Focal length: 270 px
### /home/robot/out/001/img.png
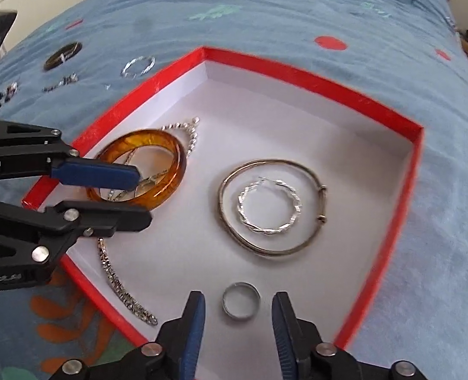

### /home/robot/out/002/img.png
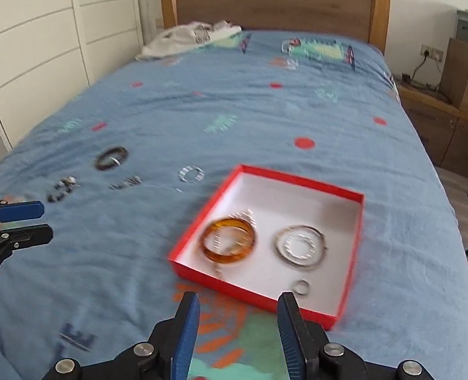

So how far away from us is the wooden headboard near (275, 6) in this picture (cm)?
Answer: 143.2
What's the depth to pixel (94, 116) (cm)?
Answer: 76.0
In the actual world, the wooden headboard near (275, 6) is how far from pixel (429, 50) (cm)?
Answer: 105.3
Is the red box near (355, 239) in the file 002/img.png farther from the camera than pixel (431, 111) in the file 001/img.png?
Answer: yes
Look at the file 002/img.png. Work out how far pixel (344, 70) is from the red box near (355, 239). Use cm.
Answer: 104.8
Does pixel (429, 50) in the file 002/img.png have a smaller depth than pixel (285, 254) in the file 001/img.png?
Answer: no
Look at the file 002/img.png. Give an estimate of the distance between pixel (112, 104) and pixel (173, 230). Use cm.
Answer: 66.8
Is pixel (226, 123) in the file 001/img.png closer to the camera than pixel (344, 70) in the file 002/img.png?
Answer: yes
